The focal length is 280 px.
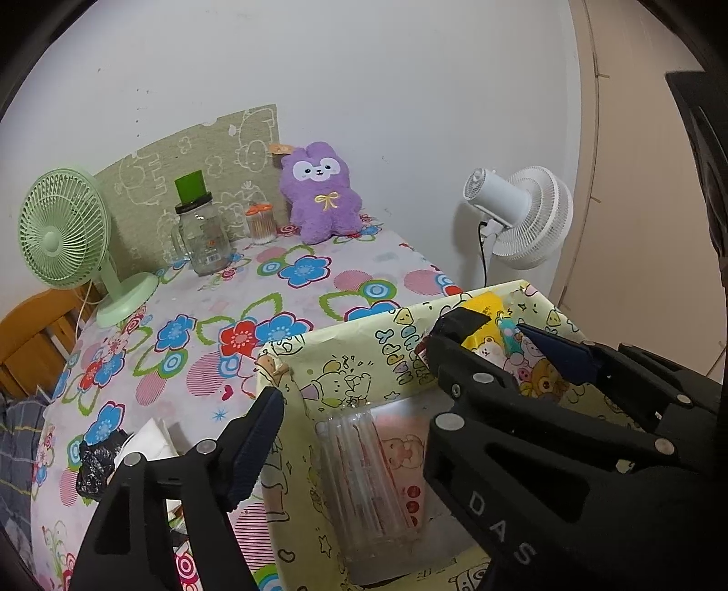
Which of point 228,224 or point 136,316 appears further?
point 228,224

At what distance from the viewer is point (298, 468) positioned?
125 millimetres

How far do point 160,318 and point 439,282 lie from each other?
432 millimetres

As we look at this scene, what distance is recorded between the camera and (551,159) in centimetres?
73.4

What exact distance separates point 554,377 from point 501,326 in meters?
0.04

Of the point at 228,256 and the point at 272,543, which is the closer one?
the point at 272,543

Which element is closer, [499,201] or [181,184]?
[181,184]

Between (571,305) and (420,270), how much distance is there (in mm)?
1039

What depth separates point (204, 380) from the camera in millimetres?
265

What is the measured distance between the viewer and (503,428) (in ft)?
0.22

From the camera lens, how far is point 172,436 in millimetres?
210

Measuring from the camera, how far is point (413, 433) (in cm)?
18.9

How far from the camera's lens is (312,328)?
1.040ft

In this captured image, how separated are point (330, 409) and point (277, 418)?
105mm

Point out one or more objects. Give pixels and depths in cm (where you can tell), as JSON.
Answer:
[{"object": "pale yellow cartoon-print box", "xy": [346, 350], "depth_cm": 16.9}, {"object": "clear plastic packet", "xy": [364, 468]}, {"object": "purple plush", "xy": [319, 196], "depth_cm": 46.4}, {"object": "glass jar", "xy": [203, 237]}, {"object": "small toothpick jar", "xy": [260, 223], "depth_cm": 49.7}, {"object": "green fan", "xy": [64, 232]}]

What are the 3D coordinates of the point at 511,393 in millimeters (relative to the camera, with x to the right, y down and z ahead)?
(42, 22, 73)

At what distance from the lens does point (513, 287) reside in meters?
0.19

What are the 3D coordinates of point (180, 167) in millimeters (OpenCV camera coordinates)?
(-388, -313, 424)
